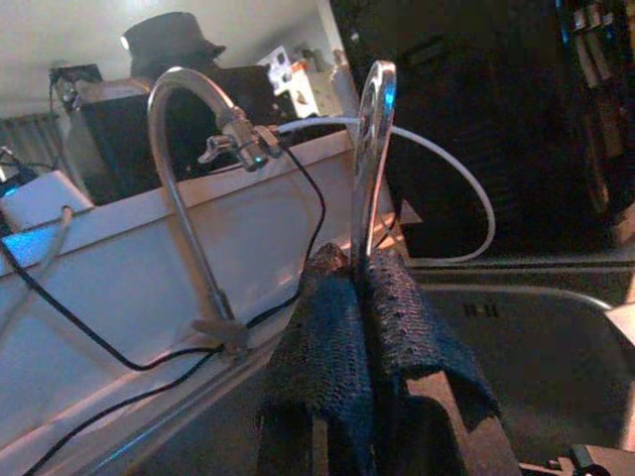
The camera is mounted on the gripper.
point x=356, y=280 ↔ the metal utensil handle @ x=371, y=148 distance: 1 in
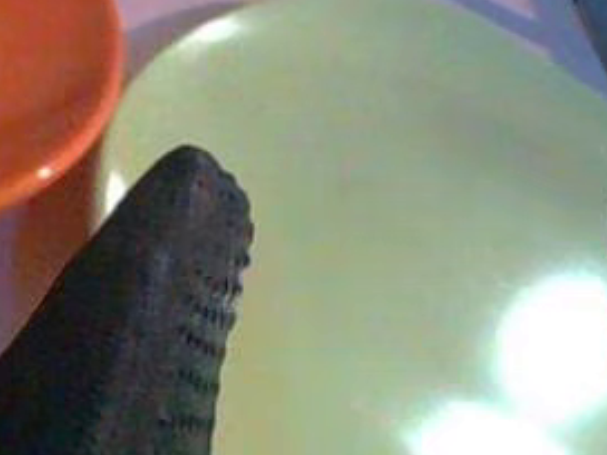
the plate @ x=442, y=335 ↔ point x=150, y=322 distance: 5 in
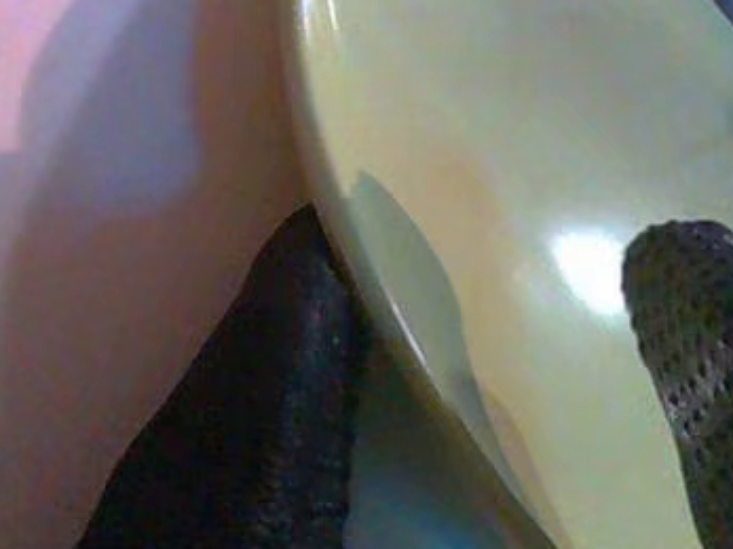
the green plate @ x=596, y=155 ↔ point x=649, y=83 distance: 2 in
